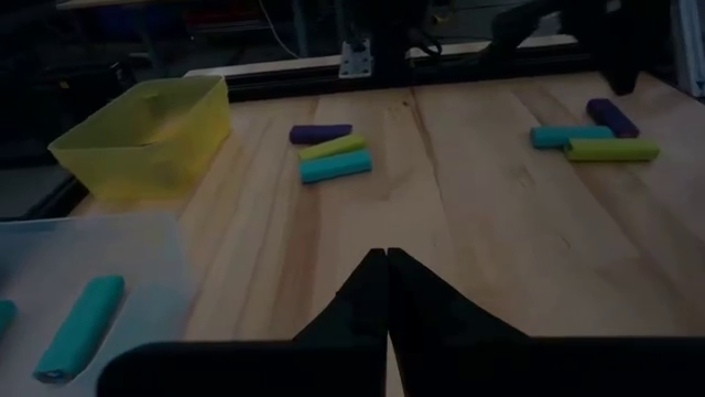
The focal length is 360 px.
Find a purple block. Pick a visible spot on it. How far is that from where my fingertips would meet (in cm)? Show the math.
Where the fingertips would meet: at (387, 264), depth ≈ 11.0 cm
Purple block: at (306, 133), depth ≈ 43.4 cm
Forward = object depth - fingertip depth = 43.4 - 11.0 = 32.4 cm
Right of the fingertips ≈ -6.8 cm
Down from the fingertips ≈ -10.1 cm
Distance = sqrt(forward^2 + right^2 + down^2) = sqrt(32.4^2 + (-6.8)^2 + (-10.1)^2) = 34.6 cm
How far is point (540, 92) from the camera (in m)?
0.495
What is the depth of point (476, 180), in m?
0.355
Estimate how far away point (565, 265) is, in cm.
26.6
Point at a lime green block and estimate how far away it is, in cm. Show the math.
Location: (348, 143)
Edge pixels: (299, 156), (363, 140)
Span in the image = sqrt((363 - 299)^2 + (156 - 140)^2) = 66 px
Real span ≈ 7.4 cm
Depth = focal length * real span / span in the image = 360 * 7.4 / 66 = 40.4 cm
